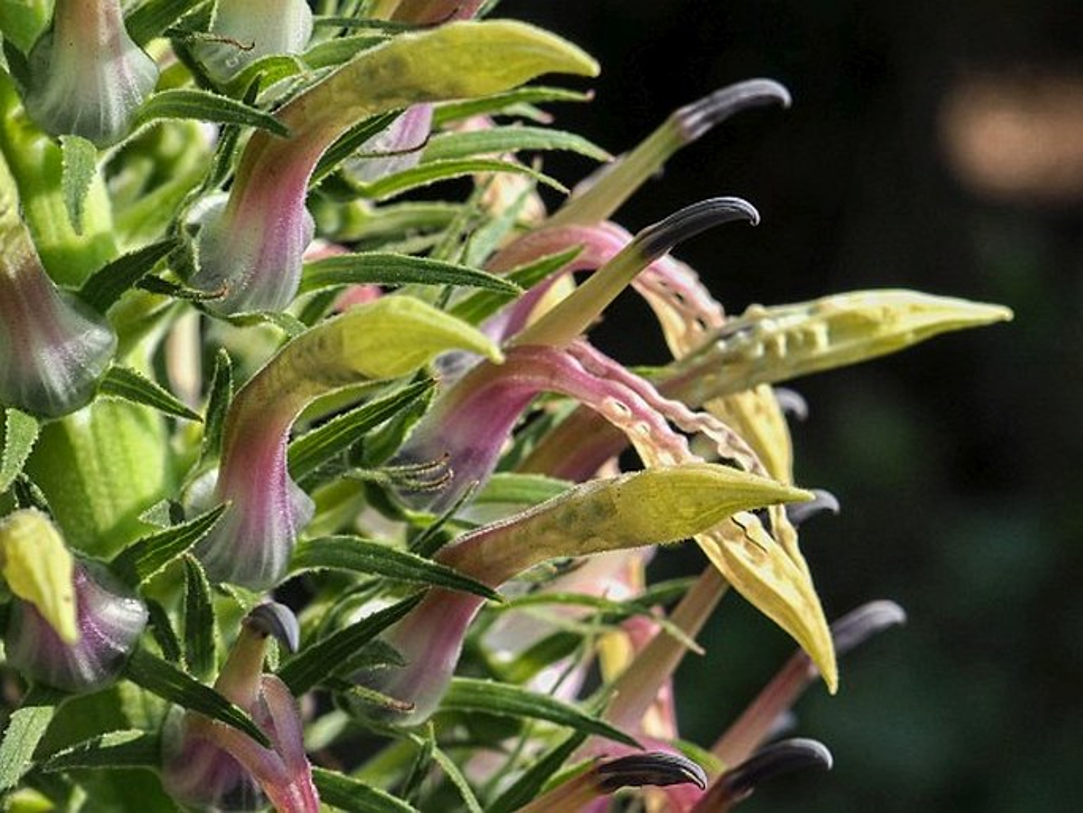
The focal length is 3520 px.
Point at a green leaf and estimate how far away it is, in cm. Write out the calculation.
Pixel: (397, 272)
Opposite edges: (304, 268), (520, 290)
Span in the image = √((520 − 304)² + (290 − 268)²) = 217 px
Physical span ≈ 1.5 cm
Depth = focal length × physical span ÷ span in the image = 3520 × 1.5 ÷ 217 = 24.3 cm
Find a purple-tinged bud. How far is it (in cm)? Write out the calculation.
Pixel: (331, 109)
Opposite edges: (192, 280), (508, 21)
Span in the image = √((508 − 192)² + (280 − 21)²) = 409 px
Physical span ≈ 2.8 cm
Depth = focal length × physical span ÷ span in the image = 3520 × 2.8 ÷ 409 = 24.1 cm
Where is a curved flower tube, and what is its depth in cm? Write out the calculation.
Pixel: (560, 536)
Opposite edges: (358, 676), (728, 467)
Span in the image = √((728 − 358)² + (676 − 467)²) = 425 px
Physical span ≈ 3.0 cm
Depth = focal length × physical span ÷ span in the image = 3520 × 3.0 ÷ 425 = 24.8 cm
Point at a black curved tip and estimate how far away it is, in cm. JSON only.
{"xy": [728, 106], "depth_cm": 29.9}
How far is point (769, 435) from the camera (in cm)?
27.8
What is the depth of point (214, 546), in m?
0.252
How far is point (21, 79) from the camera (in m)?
0.249
